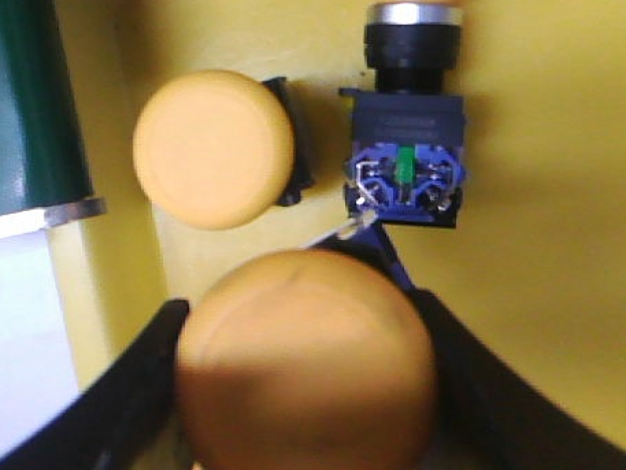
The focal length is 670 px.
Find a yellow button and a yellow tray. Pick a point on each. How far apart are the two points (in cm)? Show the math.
Yellow button: at (213, 139), depth ≈ 15.6 cm
Yellow tray: at (588, 261), depth ≈ 22.2 cm
Difference in the image plane ≈ 12.1 cm
Depth difference = 22.2 − 15.6 = 6.6 cm
Total distance = √(difference in the image plane² + depth difference²) = √(12.1² + 6.6²) = 13.8 cm
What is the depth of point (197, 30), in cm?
23.5
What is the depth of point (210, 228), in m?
0.160
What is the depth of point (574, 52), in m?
0.220
